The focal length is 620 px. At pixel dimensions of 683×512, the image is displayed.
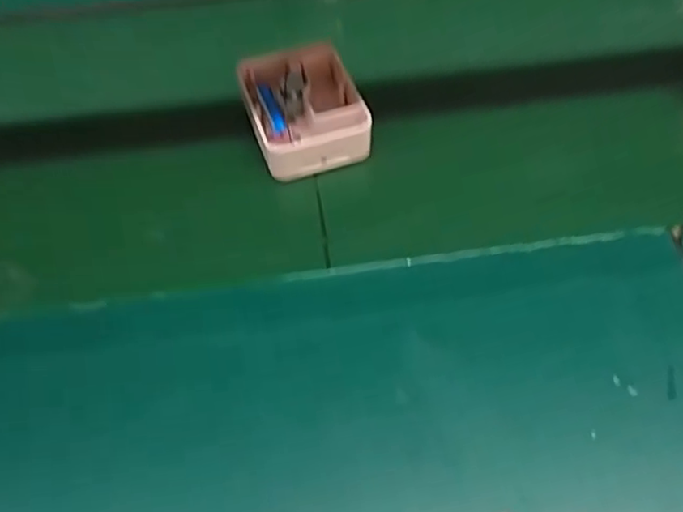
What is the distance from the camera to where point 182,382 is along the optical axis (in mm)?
462

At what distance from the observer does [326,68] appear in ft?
1.99

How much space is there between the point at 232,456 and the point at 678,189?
50.6 cm

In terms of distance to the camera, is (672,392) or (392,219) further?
(392,219)

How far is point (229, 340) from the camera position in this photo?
469 millimetres

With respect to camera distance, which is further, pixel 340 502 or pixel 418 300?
pixel 418 300

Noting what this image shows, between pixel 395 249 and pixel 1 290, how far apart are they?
0.37 meters

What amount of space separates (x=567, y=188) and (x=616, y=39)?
21.8 centimetres

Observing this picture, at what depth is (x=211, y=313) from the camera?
0.47 meters

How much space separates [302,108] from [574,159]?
29.2 cm

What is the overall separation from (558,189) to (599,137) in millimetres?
66

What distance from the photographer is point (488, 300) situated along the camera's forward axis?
480 mm

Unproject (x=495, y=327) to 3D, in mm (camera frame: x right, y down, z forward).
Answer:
(115, 54, 465)

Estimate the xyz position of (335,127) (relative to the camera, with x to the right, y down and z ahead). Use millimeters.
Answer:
(-5, -116, 561)

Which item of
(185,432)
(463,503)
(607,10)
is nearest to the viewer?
(463,503)

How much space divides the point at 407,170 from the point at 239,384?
311 mm

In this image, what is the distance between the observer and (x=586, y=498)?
0.40 meters

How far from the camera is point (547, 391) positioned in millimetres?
435

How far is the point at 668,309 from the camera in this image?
0.47m

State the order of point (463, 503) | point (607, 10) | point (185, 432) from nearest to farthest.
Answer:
1. point (463, 503)
2. point (185, 432)
3. point (607, 10)

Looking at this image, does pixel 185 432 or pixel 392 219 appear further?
pixel 392 219

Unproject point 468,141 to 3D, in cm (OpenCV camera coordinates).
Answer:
(13.5, -12.2, 66.0)

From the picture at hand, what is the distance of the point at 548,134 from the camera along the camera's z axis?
651 mm
